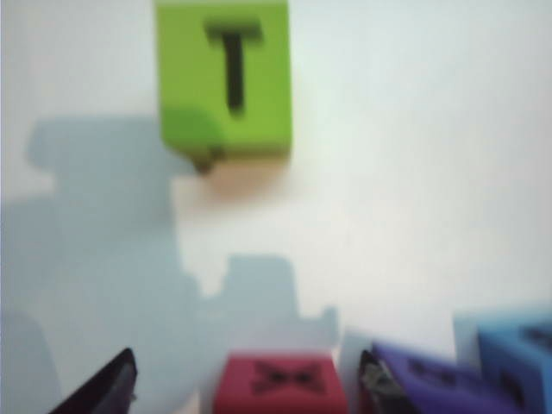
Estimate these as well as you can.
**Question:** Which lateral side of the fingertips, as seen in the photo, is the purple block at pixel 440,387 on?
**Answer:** right

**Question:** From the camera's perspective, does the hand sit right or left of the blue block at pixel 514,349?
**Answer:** left

